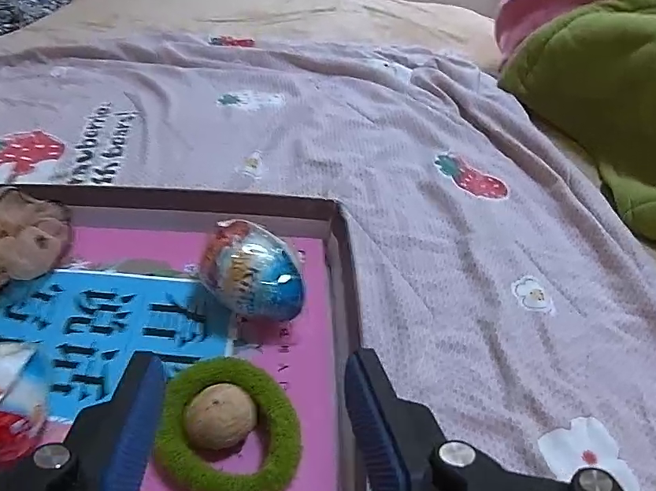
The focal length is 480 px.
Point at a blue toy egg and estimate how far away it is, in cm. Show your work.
Location: (251, 272)
Opposite edges: (206, 247), (303, 299)
Apparent size = √((303 − 206)² + (299 − 247)²) = 110 px
Actual size ≈ 6.3 cm
Depth = focal length × actual size / apparent size = 480 × 6.3 / 110 = 27.5 cm
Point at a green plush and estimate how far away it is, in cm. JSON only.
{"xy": [181, 464], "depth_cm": 19.9}
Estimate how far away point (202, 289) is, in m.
0.311
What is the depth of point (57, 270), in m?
0.317
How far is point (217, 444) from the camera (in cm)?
21.0
